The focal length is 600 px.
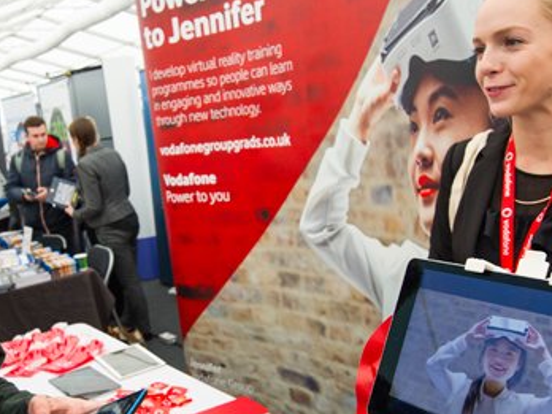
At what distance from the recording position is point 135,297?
15.8 ft

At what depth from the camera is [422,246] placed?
2436 millimetres

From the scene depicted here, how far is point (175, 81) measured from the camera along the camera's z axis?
3238 millimetres

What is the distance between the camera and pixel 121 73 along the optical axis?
6.65 metres

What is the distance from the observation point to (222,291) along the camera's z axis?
330 centimetres

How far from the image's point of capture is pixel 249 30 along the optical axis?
2840mm

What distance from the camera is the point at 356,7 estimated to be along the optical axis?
2.47m

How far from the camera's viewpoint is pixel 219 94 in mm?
3046

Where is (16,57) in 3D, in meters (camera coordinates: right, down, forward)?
(-5.92, -3.42, 13.22)

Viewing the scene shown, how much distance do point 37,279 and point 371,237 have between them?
221 centimetres

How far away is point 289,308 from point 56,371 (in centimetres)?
118

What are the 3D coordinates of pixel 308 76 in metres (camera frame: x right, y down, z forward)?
(0.13, -0.57, 2.69)

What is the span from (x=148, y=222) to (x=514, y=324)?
6.49 m

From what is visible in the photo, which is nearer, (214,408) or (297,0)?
(214,408)

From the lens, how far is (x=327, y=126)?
105 inches

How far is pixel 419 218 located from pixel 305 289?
738mm

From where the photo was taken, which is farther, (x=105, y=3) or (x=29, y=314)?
(x=105, y=3)

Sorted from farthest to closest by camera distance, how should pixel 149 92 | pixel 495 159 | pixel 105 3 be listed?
pixel 105 3, pixel 149 92, pixel 495 159

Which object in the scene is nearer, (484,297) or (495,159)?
(484,297)

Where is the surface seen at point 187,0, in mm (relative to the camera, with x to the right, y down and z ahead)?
(-448, -1039, 3033)

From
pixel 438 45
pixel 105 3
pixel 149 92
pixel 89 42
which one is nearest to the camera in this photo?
pixel 438 45

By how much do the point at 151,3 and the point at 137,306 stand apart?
8.38 ft

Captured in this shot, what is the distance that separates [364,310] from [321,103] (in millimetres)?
922
